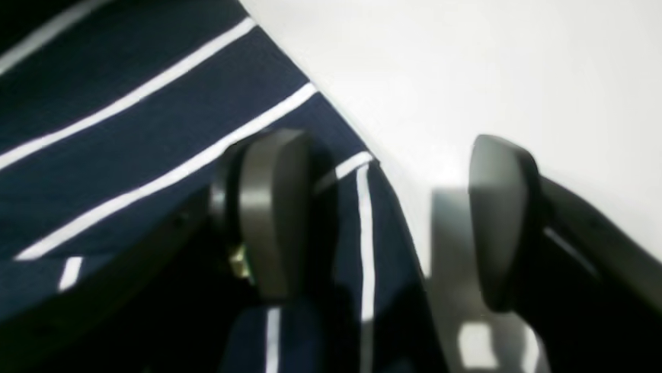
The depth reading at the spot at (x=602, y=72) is 4.6 inches.
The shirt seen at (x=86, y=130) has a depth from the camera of 4.8 inches.
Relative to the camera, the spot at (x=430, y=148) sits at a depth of 4.9 inches.
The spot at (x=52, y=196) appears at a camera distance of 4.8 inches.
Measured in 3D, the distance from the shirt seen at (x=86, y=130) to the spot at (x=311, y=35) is 2.7 inches.
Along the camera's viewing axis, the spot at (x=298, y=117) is 4.7 inches out.
